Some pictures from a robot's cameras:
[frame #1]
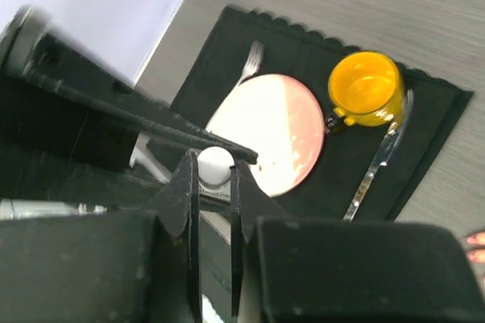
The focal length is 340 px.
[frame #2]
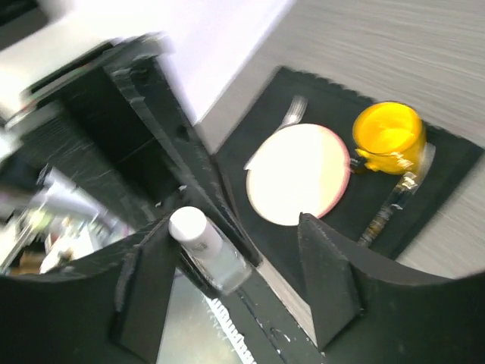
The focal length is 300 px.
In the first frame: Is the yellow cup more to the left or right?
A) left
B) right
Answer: B
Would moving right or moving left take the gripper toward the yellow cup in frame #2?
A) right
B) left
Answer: A
